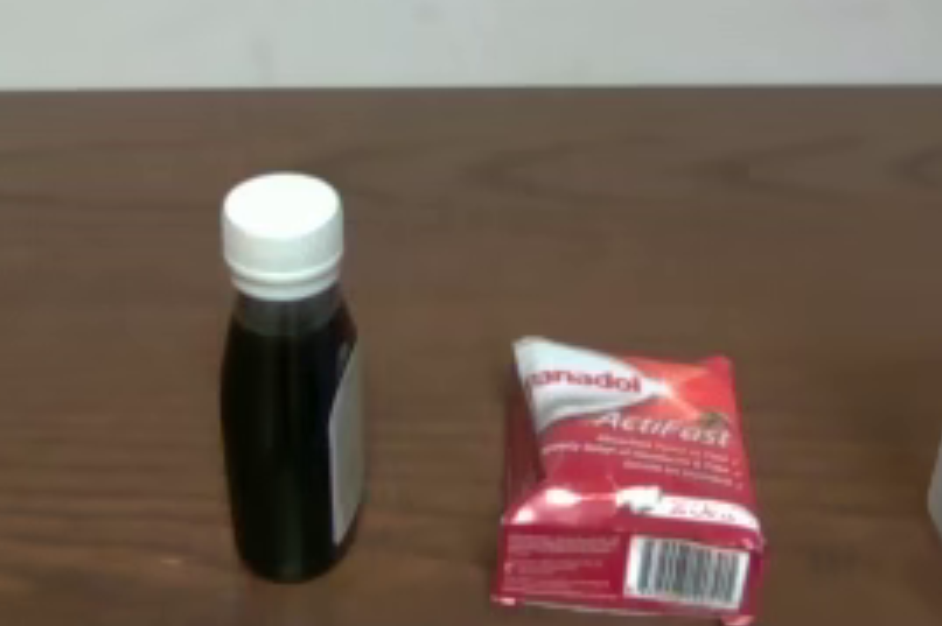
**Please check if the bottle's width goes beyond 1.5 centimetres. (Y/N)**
Y.

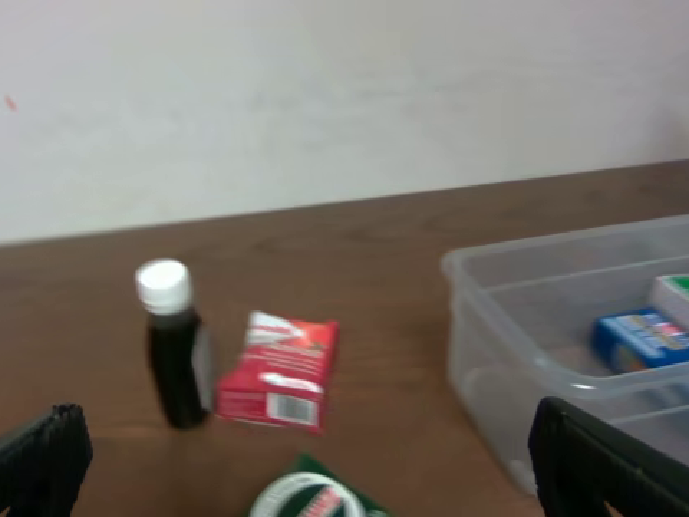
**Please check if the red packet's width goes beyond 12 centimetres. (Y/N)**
N.

